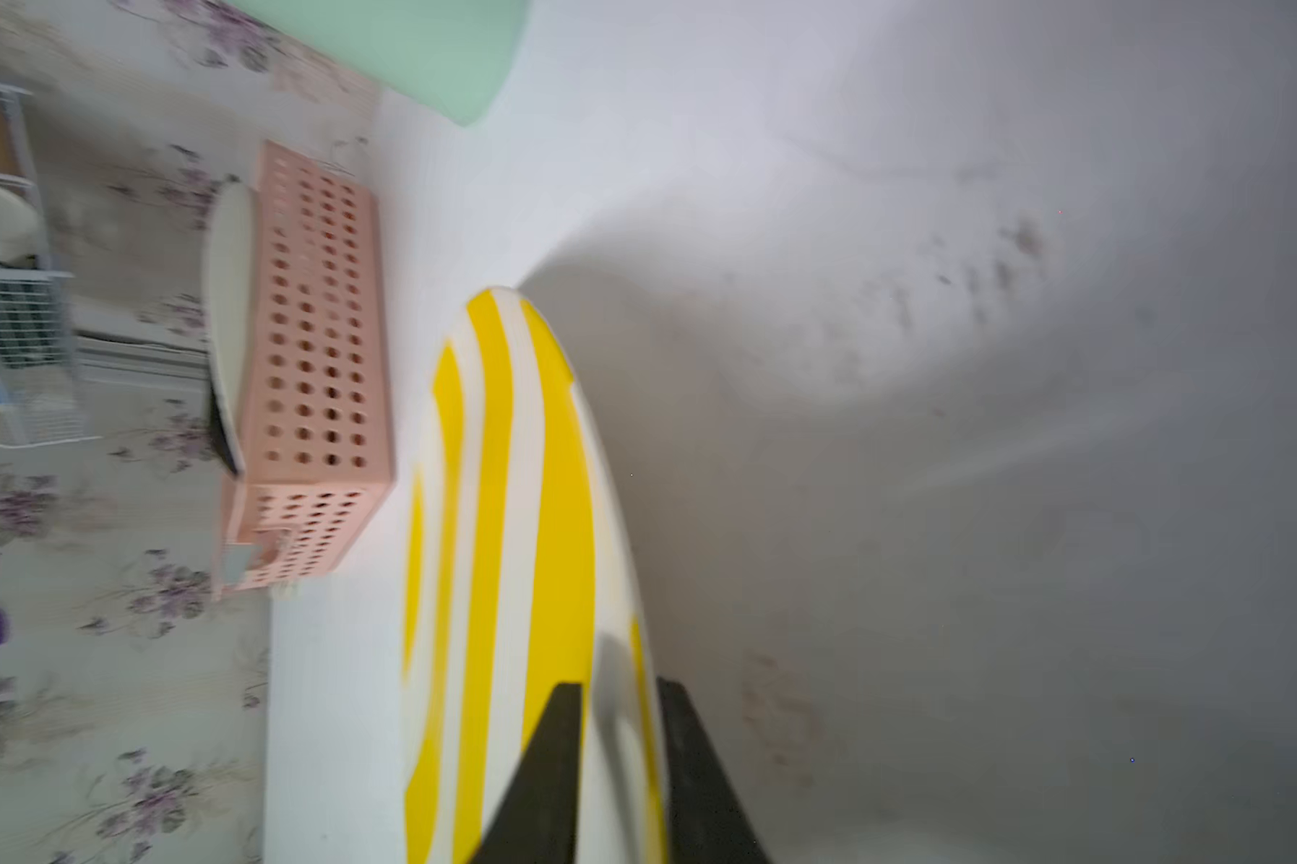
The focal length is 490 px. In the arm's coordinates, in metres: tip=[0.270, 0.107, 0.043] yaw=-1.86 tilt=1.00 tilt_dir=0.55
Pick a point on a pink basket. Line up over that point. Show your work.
Pink basket: pixel (311, 489)
Where the gripper would land: (732, 664)
Error right in the image ≈ -0.261 m
Error up in the image ≈ 0.042 m
Image right, in the arm's axes = (cos(yaw), sin(yaw)) = (cos(-1.86), sin(-1.86)) = (-0.285, -0.958)
Image up, in the arm's axes = (-sin(yaw), cos(yaw)) = (0.958, -0.285)
Move = error right × image right + error up × image up = -0.261 × (-0.285, -0.958) + 0.042 × (0.958, -0.285) = (0.115, 0.238) m
New position = tip + move = (0.270, 0.107) + (0.115, 0.238) = (0.385, 0.345) m
Distance to move = √(0.115² + 0.238²) = 0.264 m
Already lined up (within 0.02 m)? 0.264 ≥ 0.02, so no
